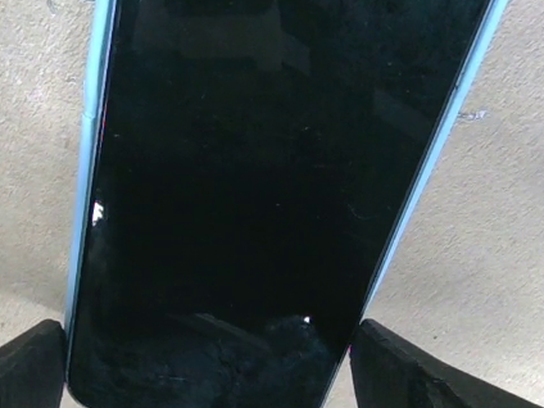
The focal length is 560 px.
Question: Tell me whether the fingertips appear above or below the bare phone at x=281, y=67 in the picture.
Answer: The fingertips appear below the bare phone at x=281, y=67 in the picture.

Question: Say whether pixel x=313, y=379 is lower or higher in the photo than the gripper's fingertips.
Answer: In the photo, pixel x=313, y=379 appears lower than the gripper's fingertips.

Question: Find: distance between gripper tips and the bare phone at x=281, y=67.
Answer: From the fingertips, the distance to the bare phone at x=281, y=67 comes to 70mm.

